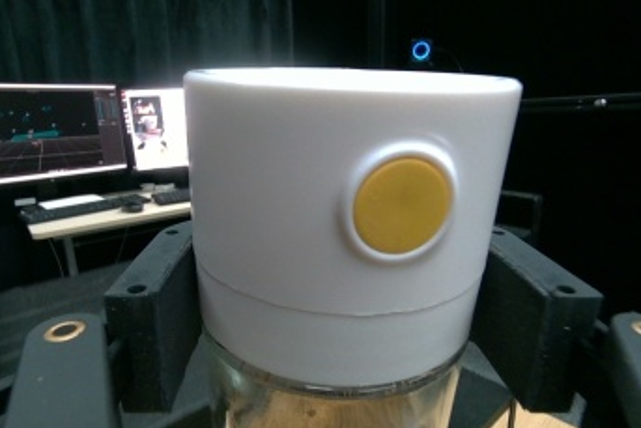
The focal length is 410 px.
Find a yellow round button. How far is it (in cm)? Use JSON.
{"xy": [404, 195], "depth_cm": 5.2}
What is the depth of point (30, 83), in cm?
138.2
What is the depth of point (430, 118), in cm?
4.9
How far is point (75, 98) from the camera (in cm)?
147.0
